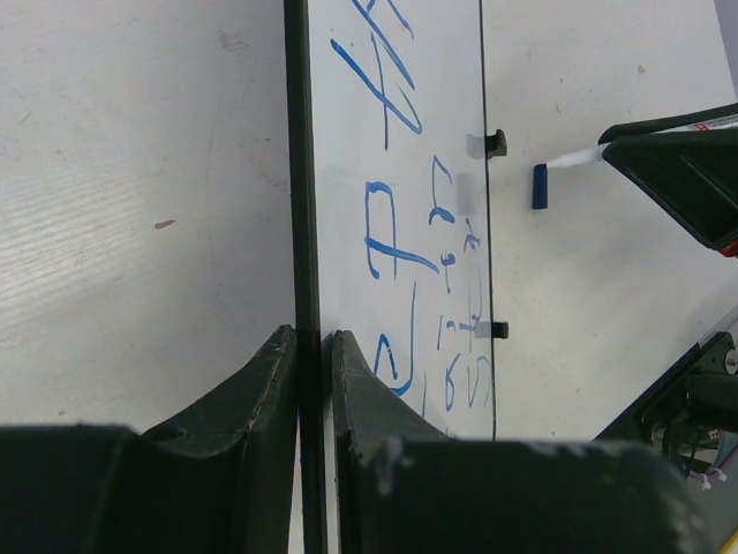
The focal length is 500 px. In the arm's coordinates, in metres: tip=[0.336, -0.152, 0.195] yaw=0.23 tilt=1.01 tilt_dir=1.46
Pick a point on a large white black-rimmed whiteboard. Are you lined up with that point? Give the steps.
Large white black-rimmed whiteboard: at (394, 51)
Spot straight below the gripper: (187, 318)
Gap right in the picture ≈ 0.052 m
Gap up in the picture ≈ 0.116 m
Picture right, in the arm's axes = (cos(yaw), sin(yaw)) = (cos(0.23), sin(0.23)) = (0.974, 0.228)
Picture up, in the arm's axes = (-sin(yaw), cos(yaw)) = (-0.228, 0.974)
Move = gap right · picture right + gap up · picture up = 0.052 · (0.974, 0.228) + 0.116 · (-0.228, 0.974) = (0.024, 0.125) m
Target = tip + move = (0.336, -0.152) + (0.024, 0.125) = (0.360, -0.027) m
Length of the move = √(0.024² + 0.125²) = 0.127 m
Lined up (within 0.02 m)? 0.127 ≥ 0.02, so no
